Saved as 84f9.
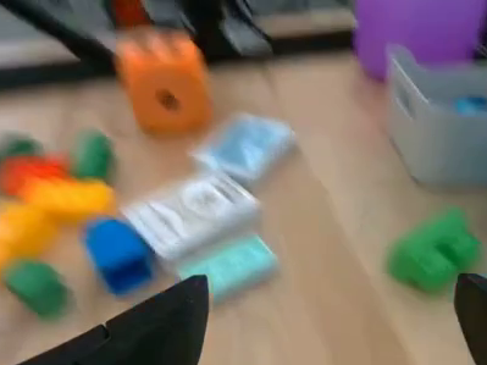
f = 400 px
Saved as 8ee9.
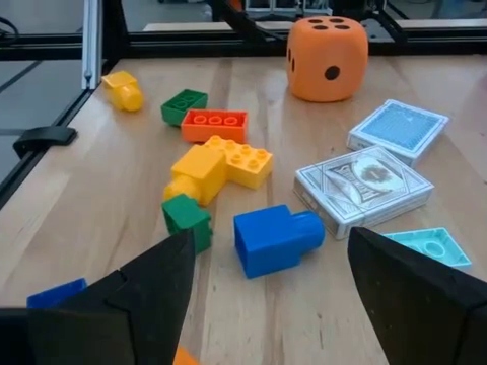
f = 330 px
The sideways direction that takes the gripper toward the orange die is right.
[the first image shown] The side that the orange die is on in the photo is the left.
